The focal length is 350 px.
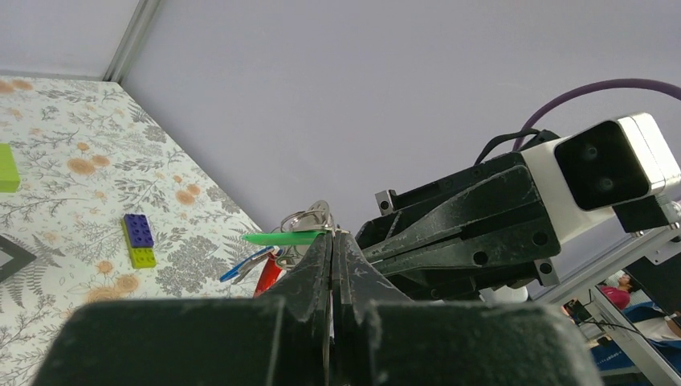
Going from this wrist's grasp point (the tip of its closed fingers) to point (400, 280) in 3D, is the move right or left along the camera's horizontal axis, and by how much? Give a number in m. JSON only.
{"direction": "right", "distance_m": 0.036}

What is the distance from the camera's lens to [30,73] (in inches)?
26.69

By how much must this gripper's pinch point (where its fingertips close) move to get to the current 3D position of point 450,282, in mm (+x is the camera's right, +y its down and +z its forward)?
(67, 32, 55)

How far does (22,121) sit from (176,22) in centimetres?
36.4

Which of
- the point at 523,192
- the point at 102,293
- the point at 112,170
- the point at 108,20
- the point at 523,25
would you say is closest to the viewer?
the point at 523,192

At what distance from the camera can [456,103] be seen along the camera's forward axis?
63.9 cm

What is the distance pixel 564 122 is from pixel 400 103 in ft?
0.945

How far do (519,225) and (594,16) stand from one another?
571 mm

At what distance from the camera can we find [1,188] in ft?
1.546

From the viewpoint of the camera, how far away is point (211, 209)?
2.408 feet

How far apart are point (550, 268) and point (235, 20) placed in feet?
2.479

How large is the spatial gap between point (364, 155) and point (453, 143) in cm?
17.7

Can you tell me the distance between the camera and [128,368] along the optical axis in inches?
1.16

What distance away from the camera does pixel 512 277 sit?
201 mm

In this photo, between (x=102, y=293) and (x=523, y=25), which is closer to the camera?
(x=102, y=293)

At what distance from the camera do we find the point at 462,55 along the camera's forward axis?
0.618 meters

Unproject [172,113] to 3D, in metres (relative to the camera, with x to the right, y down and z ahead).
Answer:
(-0.408, -0.199, 0.824)

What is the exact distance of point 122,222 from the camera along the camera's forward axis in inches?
22.37

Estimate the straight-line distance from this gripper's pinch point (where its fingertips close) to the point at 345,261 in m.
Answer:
0.043

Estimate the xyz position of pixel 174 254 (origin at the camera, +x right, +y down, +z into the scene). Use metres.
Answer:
(-0.289, 0.100, 0.594)

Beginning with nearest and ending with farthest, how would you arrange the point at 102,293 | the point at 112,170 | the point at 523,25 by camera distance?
1. the point at 102,293
2. the point at 523,25
3. the point at 112,170

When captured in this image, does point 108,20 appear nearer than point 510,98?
No

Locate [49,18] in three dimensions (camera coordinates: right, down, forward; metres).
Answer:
(-0.547, -0.333, 0.640)

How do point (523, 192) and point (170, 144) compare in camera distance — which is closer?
point (523, 192)

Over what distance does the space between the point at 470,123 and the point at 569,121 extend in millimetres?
163

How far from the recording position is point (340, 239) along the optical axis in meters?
0.132

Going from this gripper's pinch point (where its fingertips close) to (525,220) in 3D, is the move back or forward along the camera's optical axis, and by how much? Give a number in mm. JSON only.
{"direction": "forward", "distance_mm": 32}
